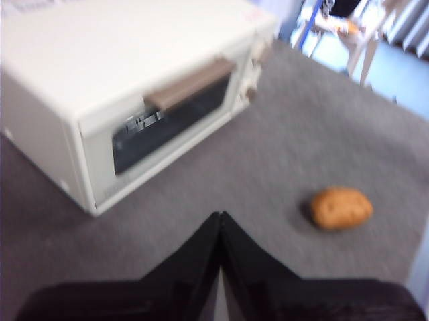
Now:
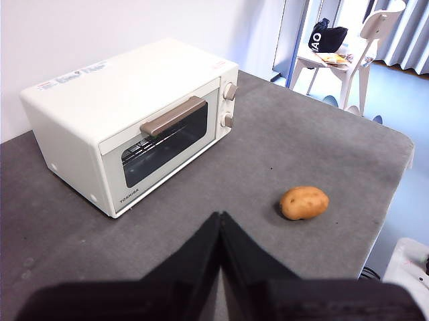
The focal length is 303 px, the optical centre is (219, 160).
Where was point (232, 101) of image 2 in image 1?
[258, 68]
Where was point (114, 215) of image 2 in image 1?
[94, 210]
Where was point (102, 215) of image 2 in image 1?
[77, 206]
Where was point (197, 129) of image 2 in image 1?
[210, 100]
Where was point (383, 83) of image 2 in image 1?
[383, 61]
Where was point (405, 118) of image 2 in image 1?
[403, 101]
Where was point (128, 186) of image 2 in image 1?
[116, 172]
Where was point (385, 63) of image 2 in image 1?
[387, 39]
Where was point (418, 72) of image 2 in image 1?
[419, 54]
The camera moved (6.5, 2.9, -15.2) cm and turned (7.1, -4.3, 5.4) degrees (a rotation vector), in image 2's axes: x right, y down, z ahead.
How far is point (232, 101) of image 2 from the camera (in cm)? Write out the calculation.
Match in image 1: (258, 68)
Lens distortion: small
Without the rotation = (258, 68) rotated by (-7.1, 4.3, -5.4) degrees = (273, 103)
Parallax in x = 273 - 232 = 41 px
Pixels from centre = 273 - 219 = 54 px
Depth = (focal length * move right - pixels from centre * move ahead) / parallax = (303 * 6.5 - 54 * (-15.2)) / 41 = (1969.5 - (-820.8)) / 41 = 2790.3 / 41 = 68.1 cm
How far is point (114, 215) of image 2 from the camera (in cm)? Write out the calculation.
Match in image 1: (94, 210)
Lens distortion: small
Without the rotation = (94, 210) rotated by (-7.1, 4.3, -5.4) degrees = (123, 258)
Parallax in y = 258 - 215 = 43 px
Pixels from centre = 258 - 160 = 98 px
Depth = (focal length * move down - pixels from centre * move ahead) / parallax = (303 * 2.9 - 98 * (-15.2)) / 43 = (878.7 - (-1489.6)) / 43 = 2368.3 / 43 = 55.1 cm
